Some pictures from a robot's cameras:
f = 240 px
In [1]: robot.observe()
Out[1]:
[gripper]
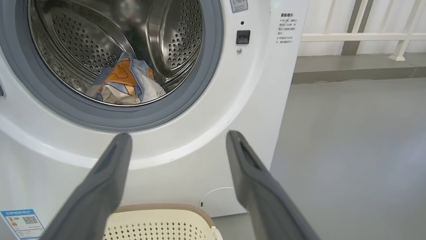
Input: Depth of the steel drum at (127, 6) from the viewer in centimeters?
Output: about 50.7 cm
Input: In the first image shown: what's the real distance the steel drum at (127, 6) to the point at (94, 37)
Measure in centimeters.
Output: about 11.3 cm
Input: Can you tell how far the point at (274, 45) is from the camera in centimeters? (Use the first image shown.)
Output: about 35.4 cm
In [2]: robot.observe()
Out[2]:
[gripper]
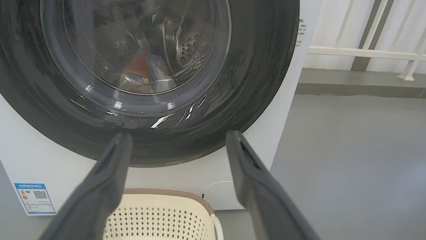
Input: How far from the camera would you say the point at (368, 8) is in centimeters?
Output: about 122.4 cm
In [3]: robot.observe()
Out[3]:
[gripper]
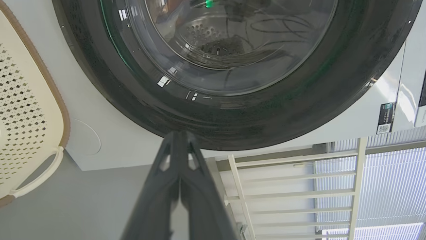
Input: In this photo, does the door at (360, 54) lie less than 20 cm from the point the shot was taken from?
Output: no
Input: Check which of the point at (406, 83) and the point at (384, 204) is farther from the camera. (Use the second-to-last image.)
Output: the point at (406, 83)
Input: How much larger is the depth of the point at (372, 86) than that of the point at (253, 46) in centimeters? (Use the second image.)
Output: about 96.4 cm
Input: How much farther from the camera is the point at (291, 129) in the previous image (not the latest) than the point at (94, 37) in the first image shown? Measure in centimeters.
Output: 43.3 cm
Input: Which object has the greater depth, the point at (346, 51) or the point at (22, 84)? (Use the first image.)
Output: the point at (346, 51)
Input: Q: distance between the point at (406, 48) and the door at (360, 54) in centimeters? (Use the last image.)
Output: about 8.6 cm
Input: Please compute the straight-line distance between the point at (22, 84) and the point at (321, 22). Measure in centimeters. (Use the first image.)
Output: about 134.6 cm
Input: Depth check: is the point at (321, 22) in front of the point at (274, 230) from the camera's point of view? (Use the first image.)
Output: no
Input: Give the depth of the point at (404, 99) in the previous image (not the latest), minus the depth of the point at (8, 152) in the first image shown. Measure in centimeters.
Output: 97.6 cm
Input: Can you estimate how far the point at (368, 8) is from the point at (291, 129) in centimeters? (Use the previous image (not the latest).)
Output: about 82.1 cm
